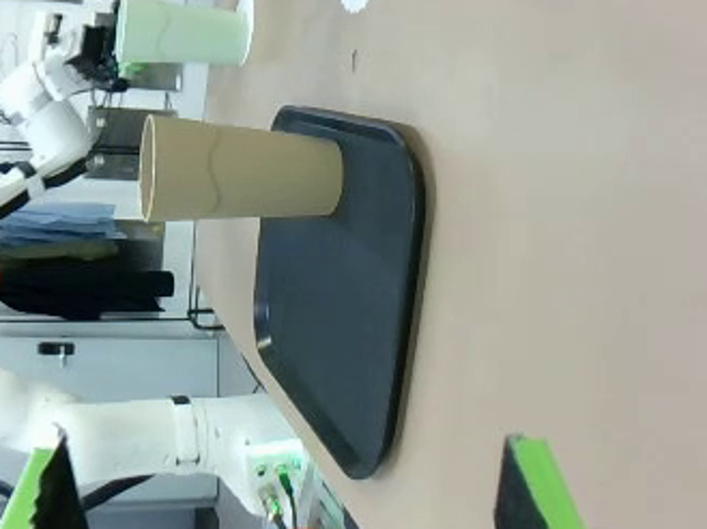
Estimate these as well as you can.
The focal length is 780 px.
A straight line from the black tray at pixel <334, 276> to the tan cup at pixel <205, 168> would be 14 cm long.
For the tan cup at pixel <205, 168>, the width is 7 cm.
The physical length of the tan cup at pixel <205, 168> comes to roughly 16 cm.
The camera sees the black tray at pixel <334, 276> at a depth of 64 cm.
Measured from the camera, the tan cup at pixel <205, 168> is 59 cm away.
